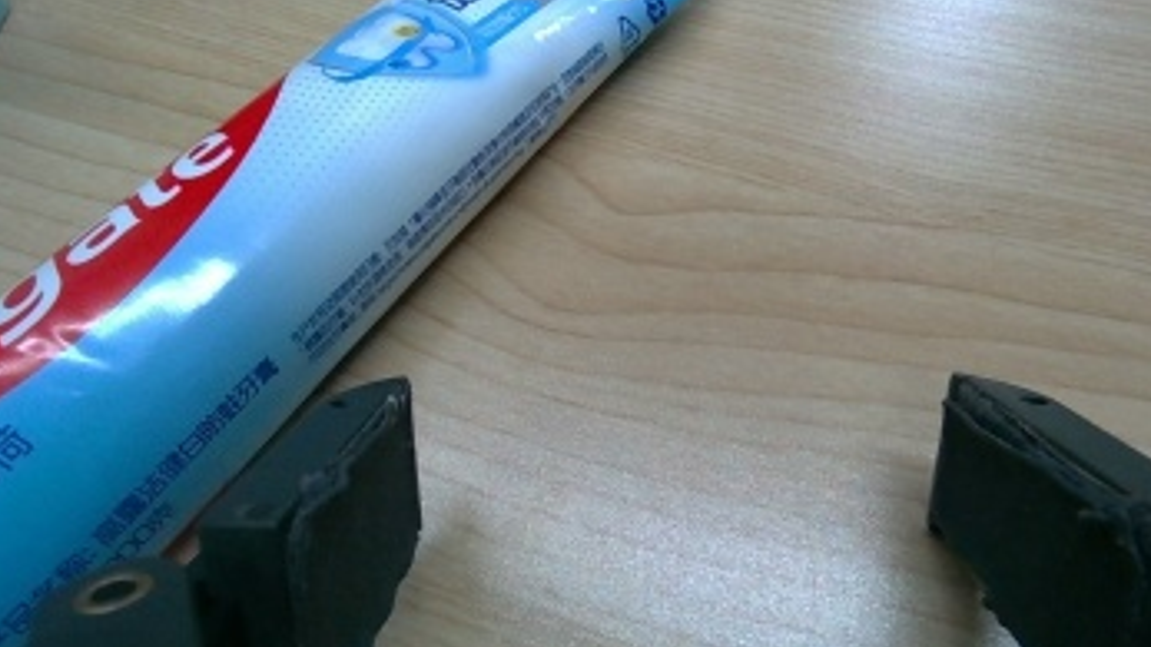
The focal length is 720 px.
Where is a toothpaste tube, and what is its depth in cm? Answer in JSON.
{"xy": [104, 396], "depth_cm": 9.0}
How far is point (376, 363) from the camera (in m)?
0.126
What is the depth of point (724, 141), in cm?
14.7
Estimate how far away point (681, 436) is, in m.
0.115
